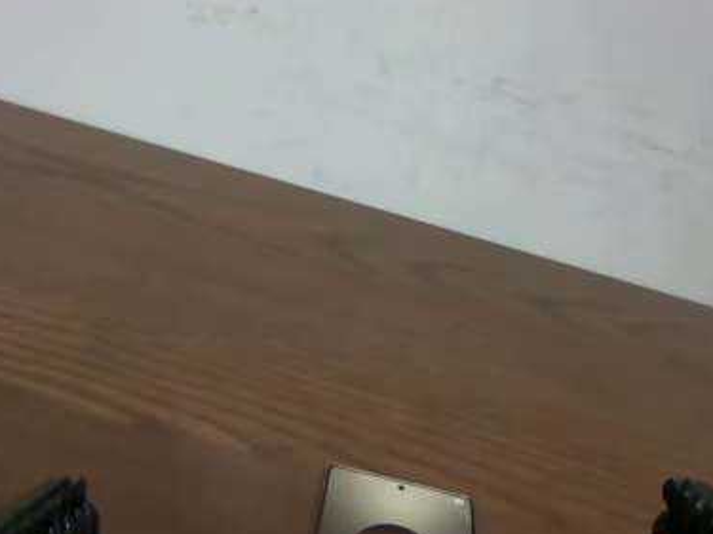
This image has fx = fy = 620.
The Euclidean distance from the surface at [379, 491] to the surface at [518, 128] measures 0.385 m.
Measured from the camera, the surface at [379, 491] is 0.301 m away.
The surface at [434, 521] has a depth from the camera of 0.294 m.
The photo places the surface at [327, 143] at a depth of 0.587 m.
Measured from the camera, the surface at [546, 415] sits behind the surface at [497, 495] by 0.072 m.
The photo places the surface at [405, 132] at a depth of 0.578 m.
In camera coordinates, the surface at [518, 128] has a depth of 0.570 m.
Between the surface at [546, 415] and the surface at [405, 132], the distance is 0.296 m.
